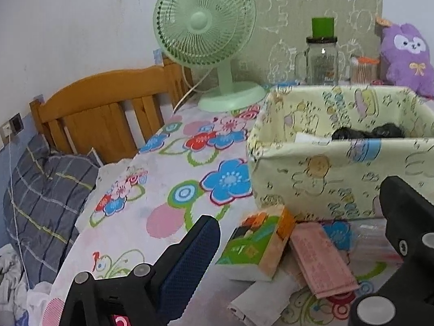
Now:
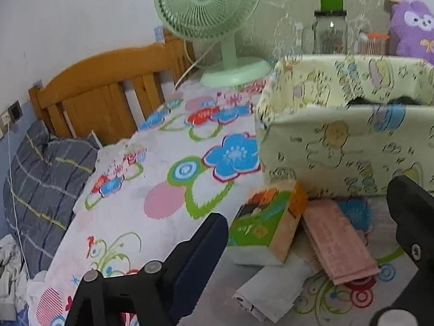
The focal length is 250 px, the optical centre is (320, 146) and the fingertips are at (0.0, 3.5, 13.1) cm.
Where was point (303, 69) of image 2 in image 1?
[293, 100]
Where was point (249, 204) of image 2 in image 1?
[242, 226]
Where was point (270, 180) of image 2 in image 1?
[261, 205]
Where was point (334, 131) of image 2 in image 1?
[317, 163]
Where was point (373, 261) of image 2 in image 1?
[353, 278]
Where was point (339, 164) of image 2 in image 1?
[322, 191]
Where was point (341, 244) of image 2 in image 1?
[324, 263]
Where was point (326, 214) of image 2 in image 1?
[311, 236]
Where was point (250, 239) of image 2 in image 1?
[243, 258]
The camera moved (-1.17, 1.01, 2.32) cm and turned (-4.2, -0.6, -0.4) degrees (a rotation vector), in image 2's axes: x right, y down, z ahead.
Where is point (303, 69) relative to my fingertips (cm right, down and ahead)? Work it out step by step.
Same point in image 1: (293, 100)
Lens distortion: too large to triangulate
Depth ≈ 30.7 cm
Right of the camera ≈ -2.2 cm
Down from the camera ≈ -9.8 cm
Offset = (right, down, depth) - fingertips = (-2.2, -9.8, 30.7) - (0.0, 3.5, 13.1) = (-2.2, -13.3, 17.6) cm
Between the fingers? no
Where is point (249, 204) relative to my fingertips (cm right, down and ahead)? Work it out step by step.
Same point in image 1: (242, 226)
Lens distortion: small
Without the rotation = (242, 226) rotated by (4.2, 0.6, 0.4) degrees = (246, 205)
Parallax in x = 246 - 249 = -3 px, too small to triangulate
Depth ≈ 20.4 cm
Right of the camera ≈ -6.1 cm
Down from the camera ≈ 4.9 cm
Offset = (right, down, depth) - fingertips = (-6.1, 4.9, 20.4) - (0.0, 3.5, 13.1) = (-6.1, 1.4, 7.3) cm
Between the fingers? no
